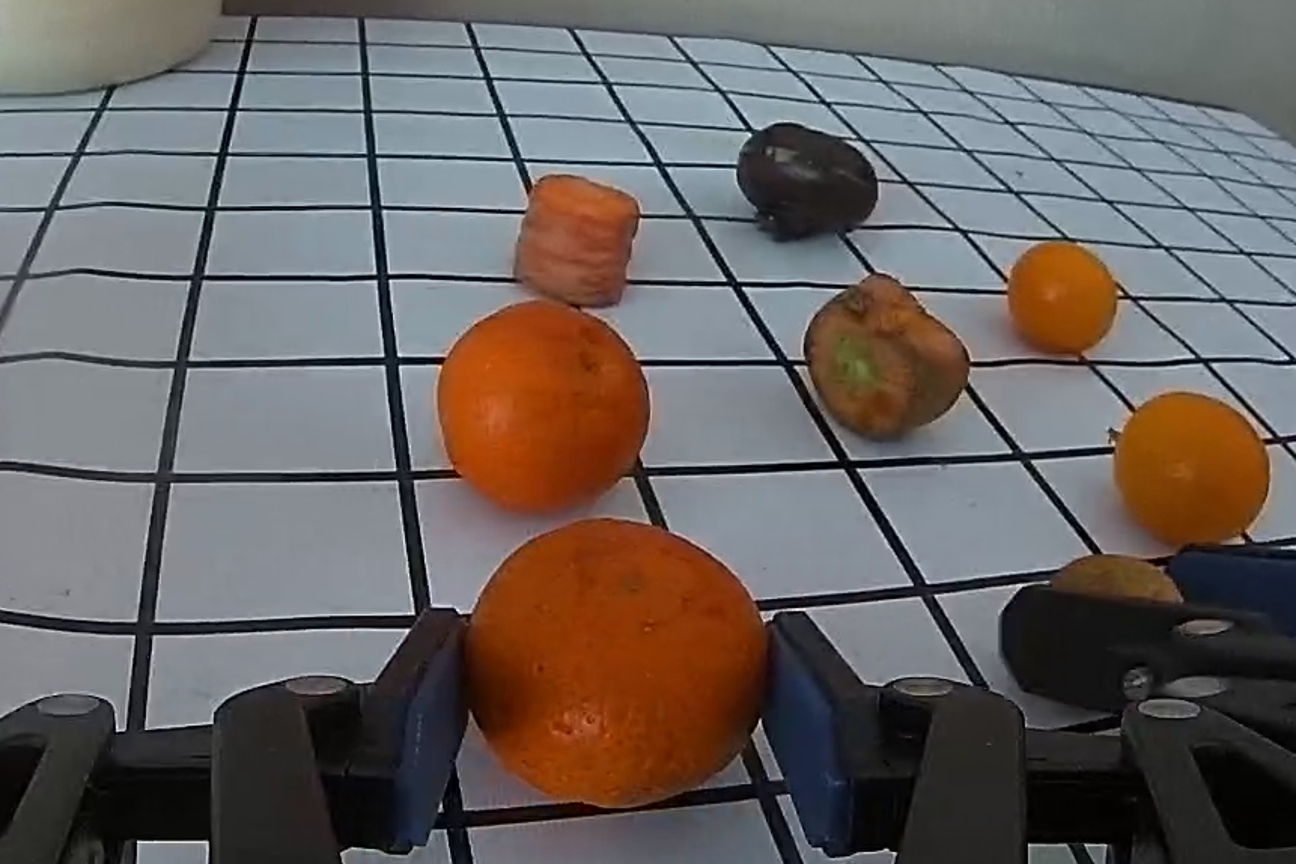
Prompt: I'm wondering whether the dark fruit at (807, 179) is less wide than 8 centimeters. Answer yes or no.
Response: Yes

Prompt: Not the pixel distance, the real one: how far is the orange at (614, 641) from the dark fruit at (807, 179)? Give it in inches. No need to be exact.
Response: The distance is about 9 inches.

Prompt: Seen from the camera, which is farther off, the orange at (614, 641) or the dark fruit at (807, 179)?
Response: The dark fruit, I'd say.

